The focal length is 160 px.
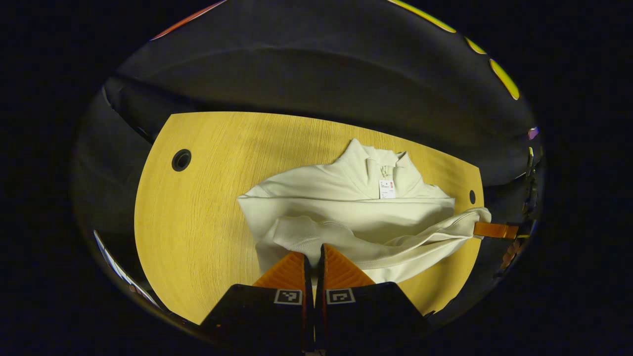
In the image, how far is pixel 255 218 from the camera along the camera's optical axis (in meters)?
0.235

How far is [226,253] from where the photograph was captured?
0.737 ft

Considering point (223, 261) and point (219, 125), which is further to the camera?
point (219, 125)

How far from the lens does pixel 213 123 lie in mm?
302

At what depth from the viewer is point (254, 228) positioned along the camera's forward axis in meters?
0.231

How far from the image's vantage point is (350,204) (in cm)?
26.2

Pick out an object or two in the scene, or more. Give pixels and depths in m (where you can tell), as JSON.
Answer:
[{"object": "wooden tabletop", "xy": [198, 207], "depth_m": 0.245}, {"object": "cream garment", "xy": [345, 218], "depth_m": 0.253}, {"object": "black cloth wall", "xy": [306, 68]}]

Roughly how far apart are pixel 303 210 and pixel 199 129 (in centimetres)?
33.9

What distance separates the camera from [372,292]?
0.058 meters

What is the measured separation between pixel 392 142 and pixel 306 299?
0.379 metres

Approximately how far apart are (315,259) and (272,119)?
32.0cm

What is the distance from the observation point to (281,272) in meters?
0.089

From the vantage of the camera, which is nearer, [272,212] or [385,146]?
[272,212]

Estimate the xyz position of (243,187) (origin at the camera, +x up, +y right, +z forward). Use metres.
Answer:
(-0.012, -0.133, 0.268)

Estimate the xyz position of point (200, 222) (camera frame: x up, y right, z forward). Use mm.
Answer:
(-89, -222, 236)

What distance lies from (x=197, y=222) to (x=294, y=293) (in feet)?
0.918

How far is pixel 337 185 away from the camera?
0.896 ft
